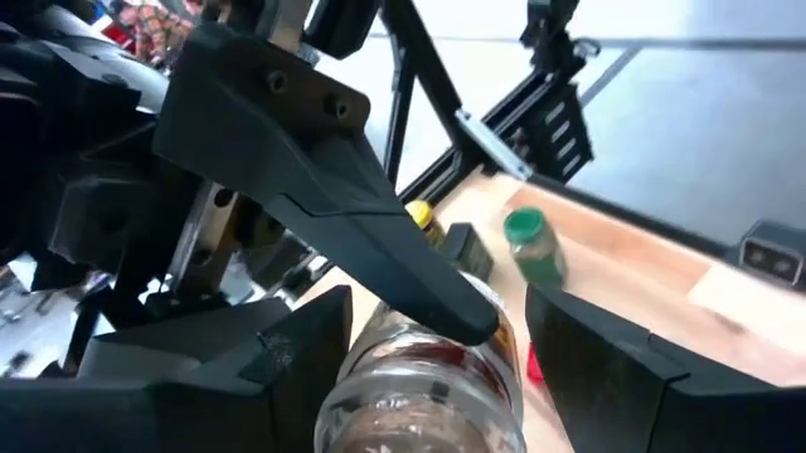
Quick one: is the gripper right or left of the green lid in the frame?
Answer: left
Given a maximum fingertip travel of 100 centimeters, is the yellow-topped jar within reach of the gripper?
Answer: yep
